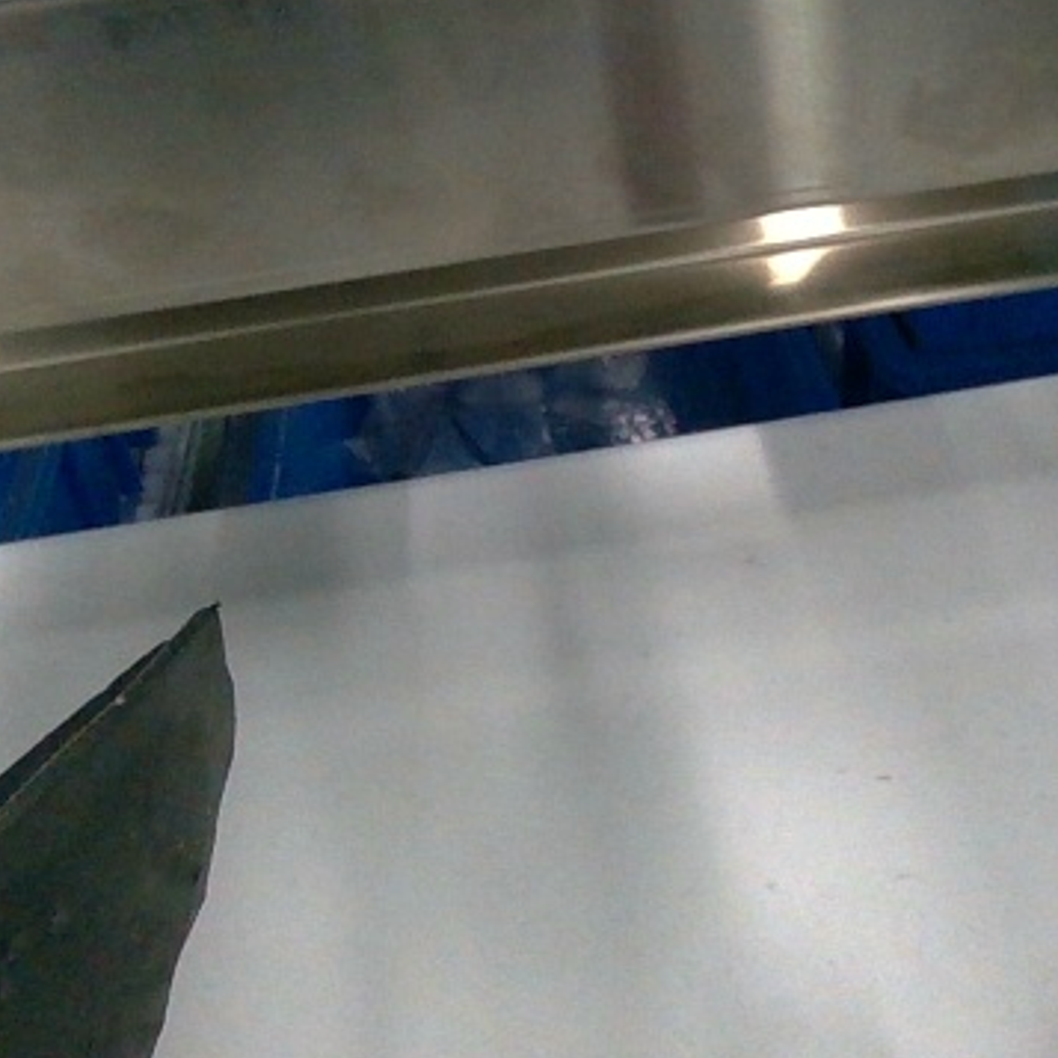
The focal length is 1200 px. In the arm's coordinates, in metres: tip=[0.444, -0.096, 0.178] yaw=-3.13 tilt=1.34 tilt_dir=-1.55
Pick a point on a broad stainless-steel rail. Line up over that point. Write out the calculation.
Broad stainless-steel rail: pixel (271, 182)
Going straight down, the gripper lands: below the image
Gap right in the image ~ -0.075 m
Gap up in the image ~ 0.144 m
Image right, in the arm's axes = (cos(yaw), sin(yaw)) = (cos(-3.13), sin(-3.13)) = (-1.000, -0.012)
Image up, in the arm's axes = (-sin(yaw), cos(yaw)) = (0.012, -1.000)
Move = gap right * image right + gap up * image up = -0.075 * (-1.000, -0.012) + 0.144 * (0.012, -1.000) = (0.077, -0.143) m
Goal = tip + move = (0.444, -0.096) + (0.077, -0.143) = (0.521, -0.239) m
Distance to move = sqrt(0.077**2 + (-0.143)**2) = 0.162 m
Lined up before moving (within 0.02 m)? 0.162 >= 0.02, so no
